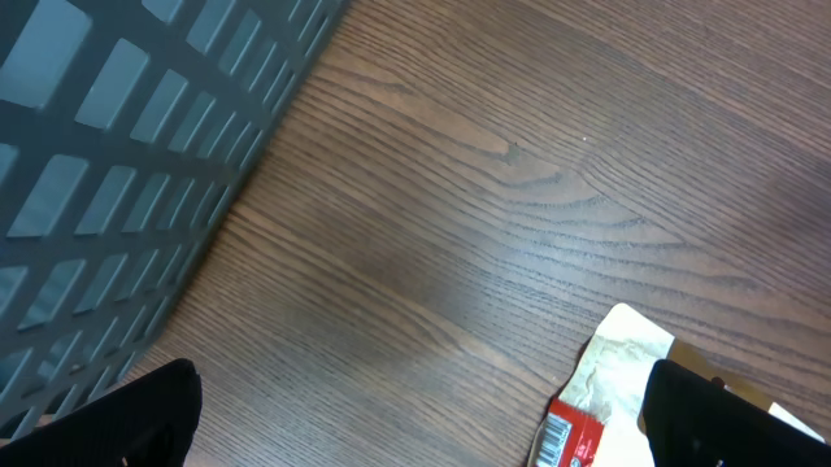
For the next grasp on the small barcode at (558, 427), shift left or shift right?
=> Right
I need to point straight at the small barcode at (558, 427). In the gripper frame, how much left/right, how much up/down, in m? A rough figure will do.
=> Right by 0.09 meters, then down by 0.15 meters
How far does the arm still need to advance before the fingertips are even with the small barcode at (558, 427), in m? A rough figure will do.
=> 0.11 meters
